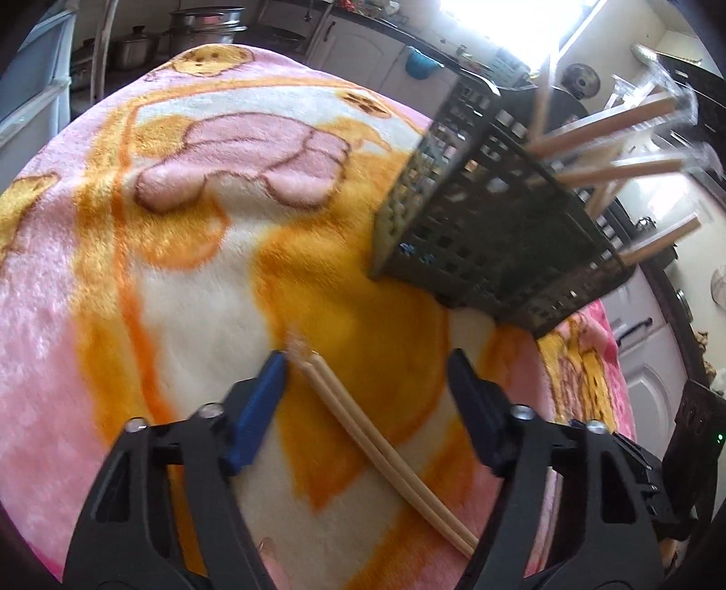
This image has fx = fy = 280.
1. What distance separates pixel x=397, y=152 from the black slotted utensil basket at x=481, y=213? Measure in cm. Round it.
About 19 cm
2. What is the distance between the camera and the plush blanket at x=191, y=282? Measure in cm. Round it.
About 11 cm
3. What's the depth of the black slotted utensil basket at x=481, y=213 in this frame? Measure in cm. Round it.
About 13 cm
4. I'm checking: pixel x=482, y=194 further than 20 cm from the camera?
Nope
